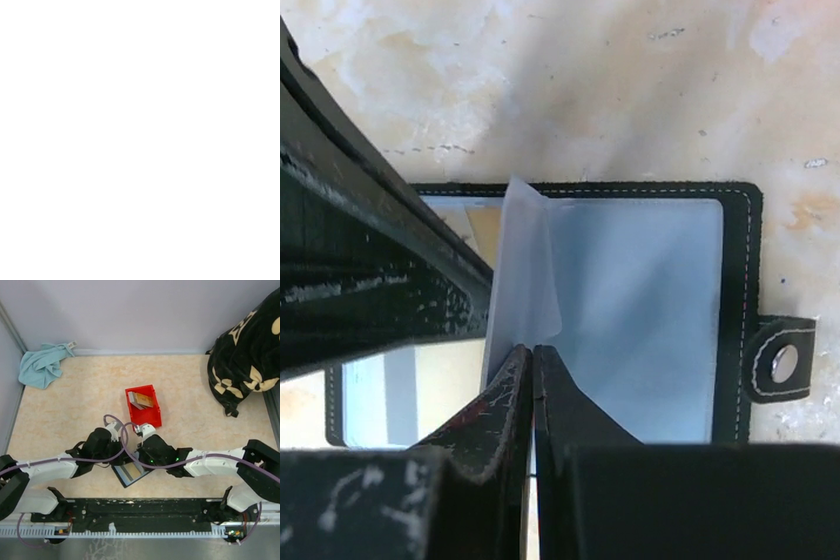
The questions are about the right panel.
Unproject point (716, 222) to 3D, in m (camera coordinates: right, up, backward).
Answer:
(0.049, 0.018, -0.160)

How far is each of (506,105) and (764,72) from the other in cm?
8.5

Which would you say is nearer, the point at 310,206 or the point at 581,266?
the point at 310,206

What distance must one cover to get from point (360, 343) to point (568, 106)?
10.4cm

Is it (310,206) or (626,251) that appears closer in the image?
(310,206)

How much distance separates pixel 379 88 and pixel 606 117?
8.9 centimetres

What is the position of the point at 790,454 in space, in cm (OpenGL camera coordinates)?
(1.6, -1.2, -3.4)

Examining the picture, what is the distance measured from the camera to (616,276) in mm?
169

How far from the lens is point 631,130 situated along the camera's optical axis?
168 mm

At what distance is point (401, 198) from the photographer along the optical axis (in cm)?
11.7

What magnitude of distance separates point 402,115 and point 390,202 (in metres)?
0.098

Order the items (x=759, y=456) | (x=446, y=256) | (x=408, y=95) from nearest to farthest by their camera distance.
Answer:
(x=759, y=456) → (x=446, y=256) → (x=408, y=95)

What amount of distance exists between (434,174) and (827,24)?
137 mm

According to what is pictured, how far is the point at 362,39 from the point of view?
0.193 metres

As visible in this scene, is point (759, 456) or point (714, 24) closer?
point (759, 456)

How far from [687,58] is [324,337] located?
13.6 cm

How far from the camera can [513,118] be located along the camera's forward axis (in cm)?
17.9

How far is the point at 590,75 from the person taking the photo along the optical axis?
0.560 ft

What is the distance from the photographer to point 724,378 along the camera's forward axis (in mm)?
162

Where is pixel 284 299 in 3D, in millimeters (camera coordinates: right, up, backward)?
(-58, -4, -105)

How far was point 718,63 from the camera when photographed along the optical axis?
160mm

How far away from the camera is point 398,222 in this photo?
10.5 cm

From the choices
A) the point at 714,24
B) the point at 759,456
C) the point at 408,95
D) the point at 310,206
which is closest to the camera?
the point at 759,456
